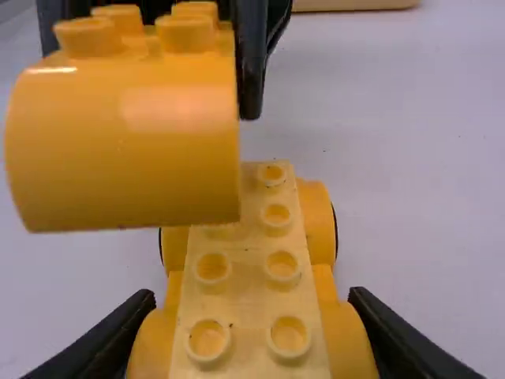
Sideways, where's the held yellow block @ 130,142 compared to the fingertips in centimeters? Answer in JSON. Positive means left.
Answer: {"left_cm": 1.8}
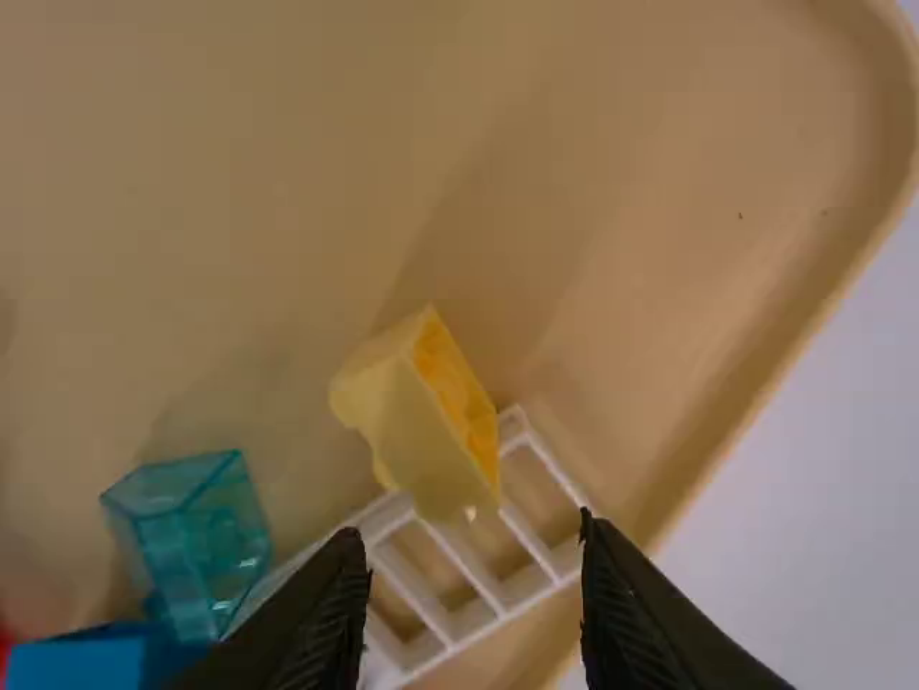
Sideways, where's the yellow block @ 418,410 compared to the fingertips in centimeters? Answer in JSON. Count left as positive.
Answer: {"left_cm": 0.9}
